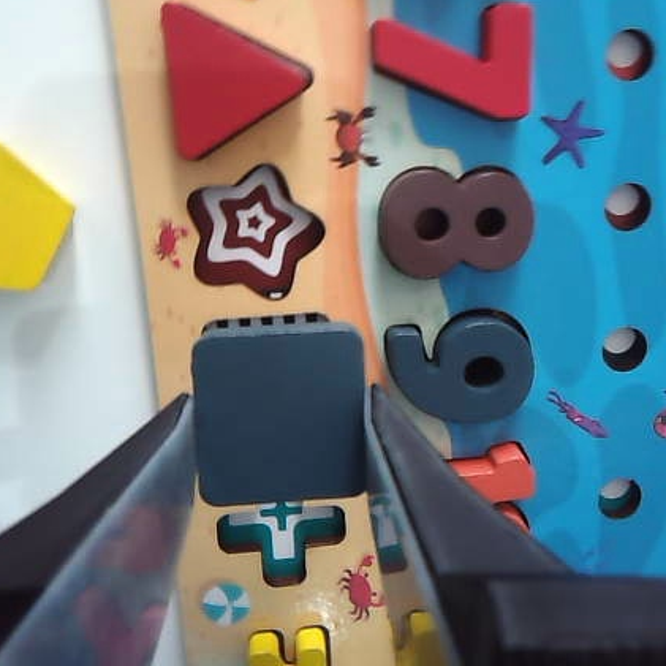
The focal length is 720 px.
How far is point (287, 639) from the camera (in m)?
0.207
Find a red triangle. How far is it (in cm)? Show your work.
Position in the image: (230, 79)
Edge pixels: (182, 153), (242, 33)
Size in pixels = √((242 - 182)² + (153 - 33)²) = 134 px
True size ≈ 3.1 cm
Distance = focal length × true size / size in pixels = 720 × 3.1 / 134 = 16.7 cm
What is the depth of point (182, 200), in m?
0.181
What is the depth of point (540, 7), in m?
0.177
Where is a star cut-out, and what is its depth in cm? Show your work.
Position in the image: (261, 261)
Edge pixels: (250, 171), (265, 297)
Size in pixels = √((265 - 250)² + (297 - 171)²) = 127 px
True size ≈ 3.3 cm
Distance = focal length × true size / size in pixels = 720 × 3.3 / 127 = 18.7 cm
